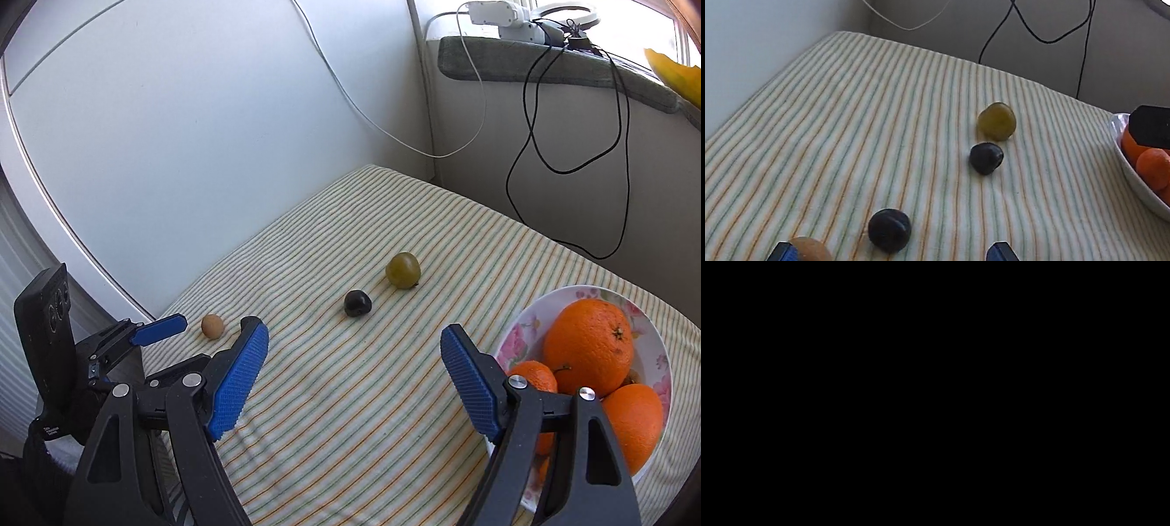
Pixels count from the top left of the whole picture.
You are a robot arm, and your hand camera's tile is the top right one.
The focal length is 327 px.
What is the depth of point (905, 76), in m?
0.338
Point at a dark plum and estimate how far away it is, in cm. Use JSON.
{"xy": [890, 229], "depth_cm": 17.5}
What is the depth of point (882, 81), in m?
0.322
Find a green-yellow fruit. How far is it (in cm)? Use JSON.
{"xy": [996, 121], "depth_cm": 27.5}
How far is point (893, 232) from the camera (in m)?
0.175
